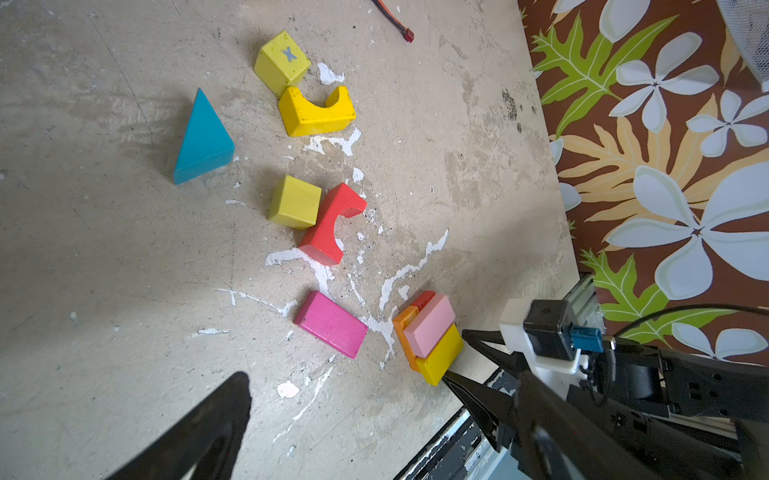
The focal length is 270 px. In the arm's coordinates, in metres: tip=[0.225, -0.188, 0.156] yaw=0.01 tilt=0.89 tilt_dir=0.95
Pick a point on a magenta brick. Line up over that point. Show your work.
Magenta brick: at (324, 319)
Going straight down, the gripper lands at: (267, 342)
Gap right in the image ~ 0.040 m
Gap up in the image ~ 0.016 m
Image right, in the arm's axes = (cos(yaw), sin(yaw)) = (cos(0.01), sin(0.01)) = (1.000, 0.010)
Image up, in the arm's axes = (-sin(yaw), cos(yaw)) = (-0.010, 1.000)
Move = gap right * image right + gap up * image up = 0.040 * (1.000, 0.010) + 0.016 * (-0.010, 1.000) = (0.040, 0.016) m
Goal = tip + move = (0.225, -0.188) + (0.040, 0.016) = (0.265, -0.172) m
Length of the move = sqrt(0.040**2 + 0.016**2) = 0.043 m
Lined up already (within 0.02 m)? 0.043 >= 0.02, so no
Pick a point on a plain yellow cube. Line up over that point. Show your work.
Plain yellow cube: at (294, 205)
Going straight down, the gripper lands at: (267, 342)
Gap right in the image ~ 0.003 m
Gap up in the image ~ 0.096 m
Image right, in the arm's axes = (cos(yaw), sin(yaw)) = (cos(0.01), sin(0.01)) = (1.000, 0.010)
Image up, in the arm's axes = (-sin(yaw), cos(yaw)) = (-0.010, 1.000)
Move = gap right * image right + gap up * image up = 0.003 * (1.000, 0.010) + 0.096 * (-0.010, 1.000) = (0.002, 0.096) m
Goal = tip + move = (0.225, -0.188) + (0.002, 0.096) = (0.227, -0.092) m
Length of the move = sqrt(0.002**2 + 0.096**2) = 0.096 m
Lined up already (within 0.02 m)? 0.096 >= 0.02, so no
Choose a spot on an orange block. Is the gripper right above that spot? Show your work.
Orange block: at (401, 321)
Going straight down, the gripper lands at: (267, 342)
Gap right in the image ~ 0.126 m
Gap up in the image ~ 0.011 m
Image right, in the arm's axes = (cos(yaw), sin(yaw)) = (cos(0.01), sin(0.01)) = (1.000, 0.010)
Image up, in the arm's axes = (-sin(yaw), cos(yaw)) = (-0.010, 1.000)
Move = gap right * image right + gap up * image up = 0.126 * (1.000, 0.010) + 0.011 * (-0.010, 1.000) = (0.126, 0.012) m
Goal = tip + move = (0.225, -0.188) + (0.126, 0.012) = (0.351, -0.176) m
Length of the move = sqrt(0.126**2 + 0.012**2) = 0.127 m
Lined up (within 0.02 m)? 0.127 >= 0.02, so no
